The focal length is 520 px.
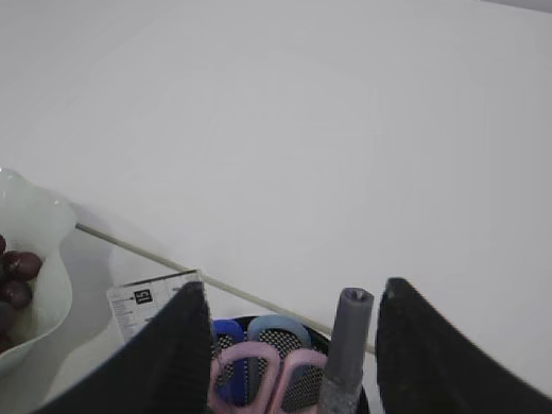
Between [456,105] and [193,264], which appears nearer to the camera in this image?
[193,264]

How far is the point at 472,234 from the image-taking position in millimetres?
387

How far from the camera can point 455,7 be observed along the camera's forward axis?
0.680 meters

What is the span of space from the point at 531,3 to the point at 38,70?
624 millimetres

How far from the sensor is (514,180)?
0.429 m

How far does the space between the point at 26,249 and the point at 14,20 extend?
0.446 metres

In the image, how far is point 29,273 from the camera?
1.084 ft

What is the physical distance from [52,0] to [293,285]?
0.584 metres

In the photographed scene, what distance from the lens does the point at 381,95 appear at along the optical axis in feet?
1.737

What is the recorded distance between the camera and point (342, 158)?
455 mm

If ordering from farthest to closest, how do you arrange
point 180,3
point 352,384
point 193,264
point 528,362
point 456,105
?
point 180,3 → point 456,105 → point 193,264 → point 528,362 → point 352,384

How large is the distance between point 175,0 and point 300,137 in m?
0.354

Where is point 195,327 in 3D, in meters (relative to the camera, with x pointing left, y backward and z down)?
(0.015, -0.102, 0.023)

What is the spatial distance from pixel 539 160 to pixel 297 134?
0.214m

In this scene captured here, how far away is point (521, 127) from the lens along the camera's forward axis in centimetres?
48.2

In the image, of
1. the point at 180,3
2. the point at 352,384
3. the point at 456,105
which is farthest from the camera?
the point at 180,3

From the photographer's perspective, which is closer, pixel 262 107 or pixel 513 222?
pixel 513 222

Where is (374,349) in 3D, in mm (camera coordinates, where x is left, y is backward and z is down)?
(-60, -321, 87)

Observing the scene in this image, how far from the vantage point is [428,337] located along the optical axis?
9.0 cm

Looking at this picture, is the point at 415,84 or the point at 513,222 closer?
the point at 513,222

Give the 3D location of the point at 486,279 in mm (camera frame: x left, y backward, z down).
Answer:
(-145, -356, 50)

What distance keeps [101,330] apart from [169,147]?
18.9 cm

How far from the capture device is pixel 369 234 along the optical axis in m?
0.390
